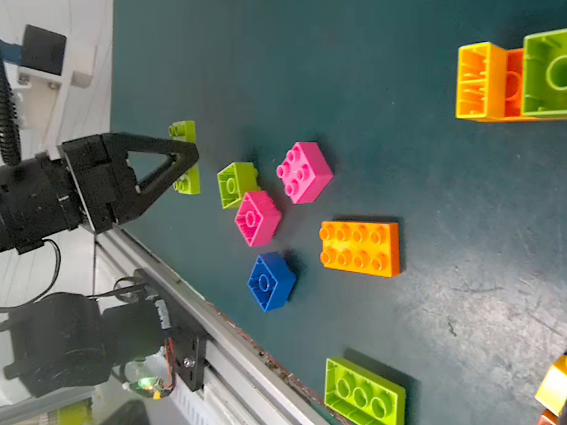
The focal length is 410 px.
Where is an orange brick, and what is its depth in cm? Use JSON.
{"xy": [361, 247], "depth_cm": 28.0}
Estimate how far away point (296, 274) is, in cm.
34.4
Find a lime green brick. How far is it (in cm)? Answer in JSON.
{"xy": [238, 175], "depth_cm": 36.7}
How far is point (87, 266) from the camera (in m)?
0.751
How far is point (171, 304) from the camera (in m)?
0.489
